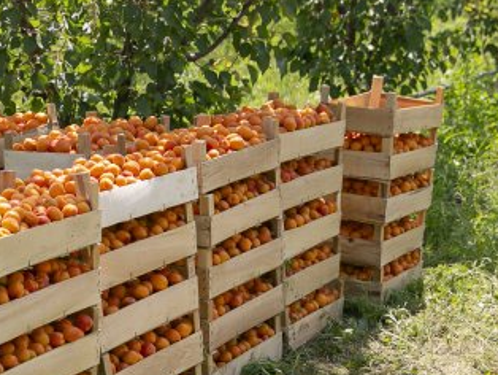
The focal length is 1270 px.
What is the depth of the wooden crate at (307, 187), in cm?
693.0
